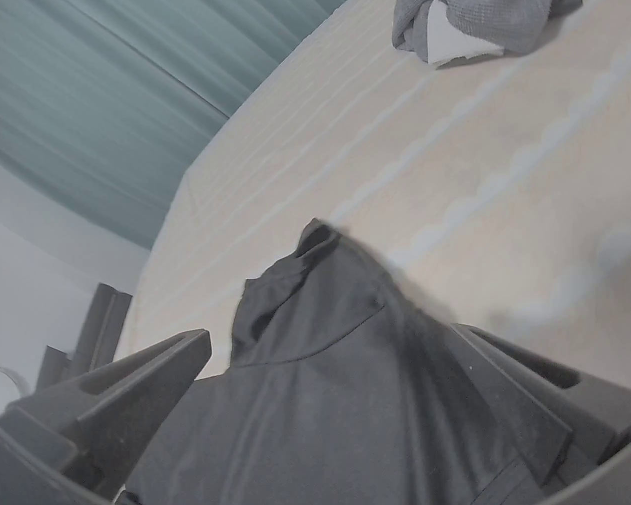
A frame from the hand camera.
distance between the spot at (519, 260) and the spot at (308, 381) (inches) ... 6.3
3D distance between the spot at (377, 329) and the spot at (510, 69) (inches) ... 9.2
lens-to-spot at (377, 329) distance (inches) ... 6.5
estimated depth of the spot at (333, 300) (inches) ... 7.8
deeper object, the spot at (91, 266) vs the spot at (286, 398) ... spot at (91, 266)
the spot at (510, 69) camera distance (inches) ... 5.8
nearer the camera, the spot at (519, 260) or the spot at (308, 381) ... spot at (519, 260)
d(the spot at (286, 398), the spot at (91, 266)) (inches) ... 97.9
